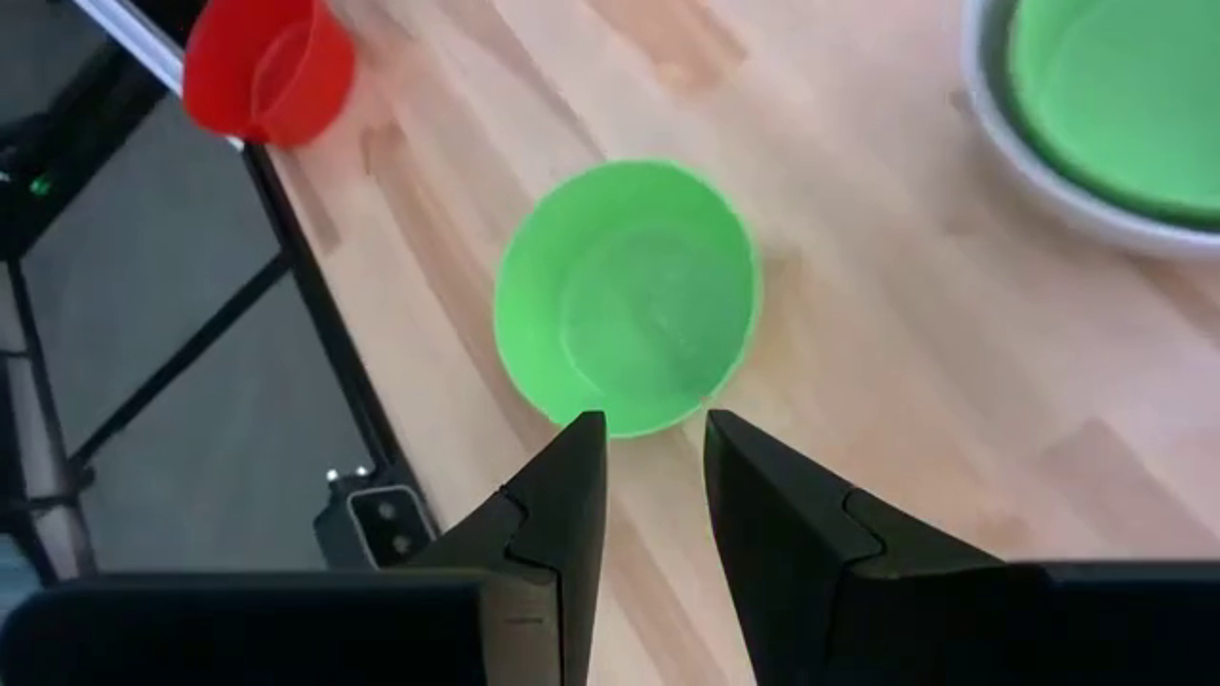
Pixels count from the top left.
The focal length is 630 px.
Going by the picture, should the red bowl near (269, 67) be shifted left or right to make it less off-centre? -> right
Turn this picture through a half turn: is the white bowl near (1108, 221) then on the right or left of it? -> left
